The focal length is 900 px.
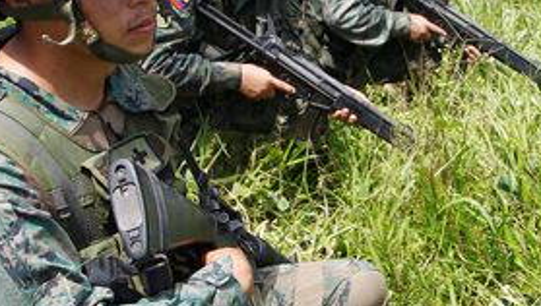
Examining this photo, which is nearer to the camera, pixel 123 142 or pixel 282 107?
pixel 123 142

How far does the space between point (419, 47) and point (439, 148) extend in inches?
56.3

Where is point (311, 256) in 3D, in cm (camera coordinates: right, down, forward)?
(14, 36, 317)

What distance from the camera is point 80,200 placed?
74.2 inches

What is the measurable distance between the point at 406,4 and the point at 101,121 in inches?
115

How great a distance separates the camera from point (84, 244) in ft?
6.28

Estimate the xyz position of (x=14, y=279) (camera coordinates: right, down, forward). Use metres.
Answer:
(-0.46, 0.23, 1.67)

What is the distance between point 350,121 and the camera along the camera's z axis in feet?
11.7

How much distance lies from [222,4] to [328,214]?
1042 millimetres

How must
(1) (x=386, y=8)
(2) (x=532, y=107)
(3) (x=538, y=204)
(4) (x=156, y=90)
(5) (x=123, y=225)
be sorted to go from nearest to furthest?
(5) (x=123, y=225)
(4) (x=156, y=90)
(3) (x=538, y=204)
(2) (x=532, y=107)
(1) (x=386, y=8)

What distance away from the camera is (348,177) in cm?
358

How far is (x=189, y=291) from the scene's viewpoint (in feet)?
6.21

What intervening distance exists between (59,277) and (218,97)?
2147 mm

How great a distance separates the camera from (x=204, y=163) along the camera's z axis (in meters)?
3.71

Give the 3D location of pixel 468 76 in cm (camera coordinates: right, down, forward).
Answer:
(90, -35, 401)

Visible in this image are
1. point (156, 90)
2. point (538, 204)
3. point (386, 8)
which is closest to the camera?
point (156, 90)

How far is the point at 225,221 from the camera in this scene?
7.53 feet

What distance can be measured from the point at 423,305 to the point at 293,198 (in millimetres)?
959

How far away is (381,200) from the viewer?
319 cm

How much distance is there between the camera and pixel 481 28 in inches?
171

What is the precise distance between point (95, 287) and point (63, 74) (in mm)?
523

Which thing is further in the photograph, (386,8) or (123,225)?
(386,8)

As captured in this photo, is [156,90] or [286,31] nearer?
[156,90]
